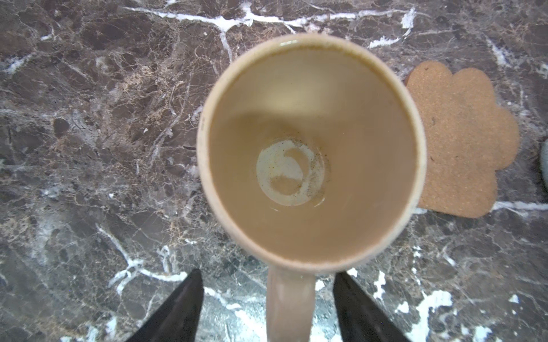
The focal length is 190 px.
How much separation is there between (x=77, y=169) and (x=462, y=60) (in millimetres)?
360

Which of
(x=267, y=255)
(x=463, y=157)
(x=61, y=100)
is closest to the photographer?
(x=267, y=255)

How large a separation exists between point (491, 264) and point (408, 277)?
67 millimetres

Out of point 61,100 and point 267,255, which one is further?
point 61,100

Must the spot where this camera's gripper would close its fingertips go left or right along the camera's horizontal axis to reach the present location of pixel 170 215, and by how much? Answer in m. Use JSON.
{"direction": "left", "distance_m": 0.083}

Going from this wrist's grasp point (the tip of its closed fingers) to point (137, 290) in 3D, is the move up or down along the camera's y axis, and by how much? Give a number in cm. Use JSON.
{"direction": "down", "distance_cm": 4.3}

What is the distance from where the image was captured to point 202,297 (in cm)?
9.4

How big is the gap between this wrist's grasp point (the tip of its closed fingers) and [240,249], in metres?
0.072

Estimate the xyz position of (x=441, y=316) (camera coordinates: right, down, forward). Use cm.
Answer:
(13.9, 10.8, 15.2)

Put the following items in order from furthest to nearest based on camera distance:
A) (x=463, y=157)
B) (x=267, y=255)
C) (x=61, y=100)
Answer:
(x=61, y=100) > (x=463, y=157) > (x=267, y=255)

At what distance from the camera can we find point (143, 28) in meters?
0.186

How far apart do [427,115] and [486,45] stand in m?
0.090

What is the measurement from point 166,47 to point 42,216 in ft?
0.596

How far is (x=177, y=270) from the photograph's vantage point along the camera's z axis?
0.162 meters

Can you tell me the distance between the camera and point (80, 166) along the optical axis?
0.174 m

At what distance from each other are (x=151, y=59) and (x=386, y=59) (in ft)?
0.720

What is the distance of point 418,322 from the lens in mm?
152

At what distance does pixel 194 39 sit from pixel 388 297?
273mm

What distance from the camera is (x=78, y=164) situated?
0.174 metres

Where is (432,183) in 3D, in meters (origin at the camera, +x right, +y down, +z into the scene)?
(0.136, 0.010, 0.157)

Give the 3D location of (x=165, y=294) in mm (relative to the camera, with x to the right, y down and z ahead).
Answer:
(-84, 97, 160)

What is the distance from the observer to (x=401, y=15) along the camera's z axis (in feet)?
0.588

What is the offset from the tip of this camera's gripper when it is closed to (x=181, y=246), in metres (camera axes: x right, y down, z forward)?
(-0.072, 0.010, 0.070)

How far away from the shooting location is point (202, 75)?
17.9 cm

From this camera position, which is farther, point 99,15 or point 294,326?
point 99,15

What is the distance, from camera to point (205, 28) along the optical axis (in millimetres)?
184

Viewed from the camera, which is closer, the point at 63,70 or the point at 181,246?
the point at 181,246
